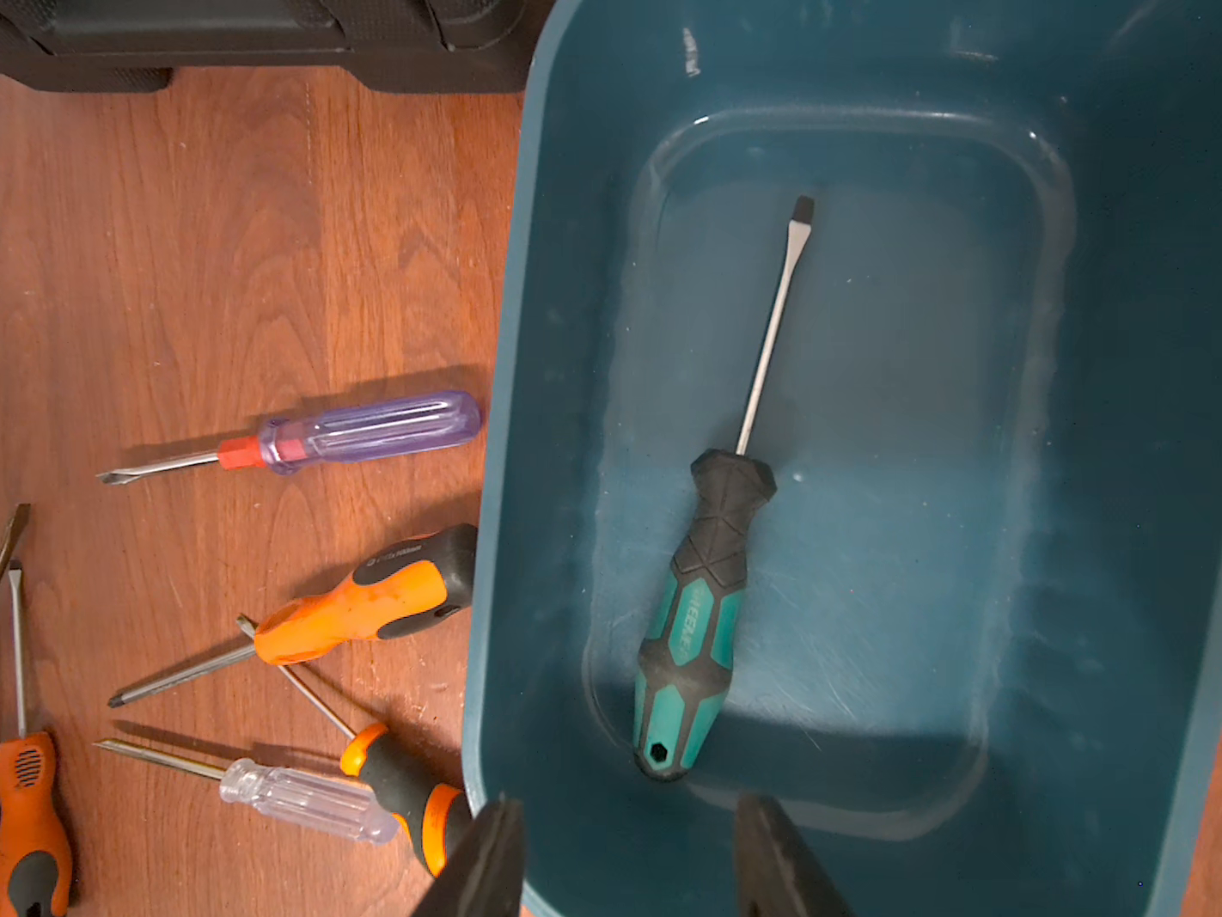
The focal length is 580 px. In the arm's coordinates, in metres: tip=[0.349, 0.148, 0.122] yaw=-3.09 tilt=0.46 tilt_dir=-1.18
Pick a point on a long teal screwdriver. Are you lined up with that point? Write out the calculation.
Long teal screwdriver: at (681, 685)
Where the gripper would land: (689, 682)
Error right in the picture ≈ -0.002 m
Error up in the picture ≈ -0.001 m
Picture right, in the arm's axes = (cos(yaw), sin(yaw)) = (cos(-3.09), sin(-3.09)) = (-0.999, -0.052)
Picture up, in the arm's axes = (-sin(yaw), cos(yaw)) = (0.052, -0.999)
Move = error right × picture right + error up × picture up = -0.002 × (-0.999, -0.052) + (-0.001) × (0.052, -0.999) = (0.002, 0.001) m
Target = tip + move = (0.349, 0.148) + (0.002, 0.001) = (0.351, 0.149) m
Length of the move = √(0.002² + 0.001²) = 0.002 m
Lined up (within 0.02 m)? 0.002 < 0.02, so yes
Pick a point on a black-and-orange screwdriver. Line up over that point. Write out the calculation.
Black-and-orange screwdriver: at (430, 807)
Where the gripper would land: (689, 682)
Error right in the picture ≈ -0.094 m
Error up in the picture ≈ -0.051 m
Picture right, in the arm's axes = (cos(yaw), sin(yaw)) = (cos(-3.09), sin(-3.09)) = (-0.999, -0.052)
Picture up, in the arm's axes = (-sin(yaw), cos(yaw)) = (0.052, -0.999)
Move = error right × picture right + error up × picture up = -0.094 × (-0.999, -0.052) + (-0.051) × (0.052, -0.999) = (0.091, 0.056) m
Target = tip + move = (0.349, 0.148) + (0.091, 0.056) = (0.440, 0.204) m
Length of the move = √(0.091² + 0.056²) = 0.107 m
Lined up before the move (within 0.02 m)? 0.107 ≥ 0.02, so no
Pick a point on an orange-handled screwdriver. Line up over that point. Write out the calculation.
Orange-handled screwdriver: at (28, 868)
Where the gripper would land: (689, 682)
Error right in the picture ≈ -0.283 m
Error up in the picture ≈ -0.097 m
Picture right, in the arm's axes = (cos(yaw), sin(yaw)) = (cos(-3.09), sin(-3.09)) = (-0.999, -0.052)
Picture up, in the arm's axes = (-sin(yaw), cos(yaw)) = (0.052, -0.999)
Move = error right × picture right + error up × picture up = -0.283 × (-0.999, -0.052) + (-0.097) × (0.052, -0.999) = (0.278, 0.112) m
Target = tip + move = (0.349, 0.148) + (0.278, 0.112) = (0.627, 0.260) m
Length of the move = √(0.278² + 0.112²) = 0.300 m
Lined up before the move (within 0.02 m)? 0.300 ≥ 0.02, so no
